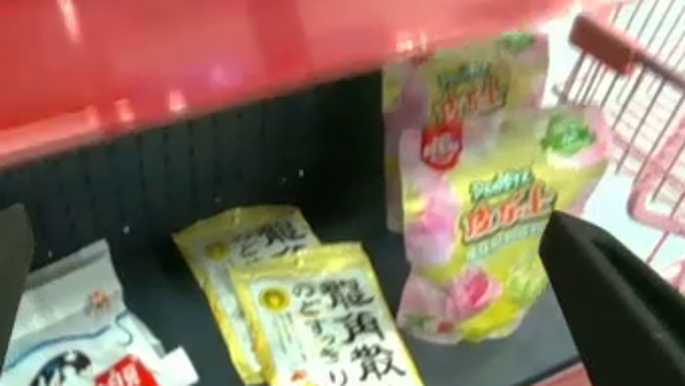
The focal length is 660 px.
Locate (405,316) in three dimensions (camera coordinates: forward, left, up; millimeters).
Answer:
(595, -54, -111)

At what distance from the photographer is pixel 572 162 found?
549 millimetres

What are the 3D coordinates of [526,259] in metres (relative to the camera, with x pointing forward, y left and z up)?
(0.577, -0.150, -0.058)

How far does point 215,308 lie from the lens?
1.911 feet

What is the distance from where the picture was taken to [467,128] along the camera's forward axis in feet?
1.73

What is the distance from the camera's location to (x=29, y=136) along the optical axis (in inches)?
6.29

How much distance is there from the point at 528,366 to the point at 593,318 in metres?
0.52

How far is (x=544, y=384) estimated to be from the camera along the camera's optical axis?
59.3 cm

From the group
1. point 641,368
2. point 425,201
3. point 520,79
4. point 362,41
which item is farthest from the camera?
point 520,79

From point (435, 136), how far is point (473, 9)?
0.30 metres

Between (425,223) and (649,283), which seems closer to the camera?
(649,283)

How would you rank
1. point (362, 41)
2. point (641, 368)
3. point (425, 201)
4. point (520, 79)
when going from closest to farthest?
point (641, 368) < point (362, 41) < point (425, 201) < point (520, 79)

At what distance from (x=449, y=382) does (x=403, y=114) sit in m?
0.25

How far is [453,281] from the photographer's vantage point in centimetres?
55.6

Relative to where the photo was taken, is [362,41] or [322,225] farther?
[322,225]

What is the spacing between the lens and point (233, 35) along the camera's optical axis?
0.601 ft

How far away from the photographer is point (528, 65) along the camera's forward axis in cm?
67.2

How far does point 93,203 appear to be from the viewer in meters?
0.58

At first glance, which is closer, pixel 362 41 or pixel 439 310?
pixel 362 41

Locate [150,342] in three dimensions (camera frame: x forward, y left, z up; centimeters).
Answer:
(51.7, 15.7, -12.2)

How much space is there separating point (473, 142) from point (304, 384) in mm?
229

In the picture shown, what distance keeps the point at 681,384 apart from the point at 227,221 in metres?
0.59

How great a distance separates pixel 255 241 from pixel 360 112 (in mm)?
171
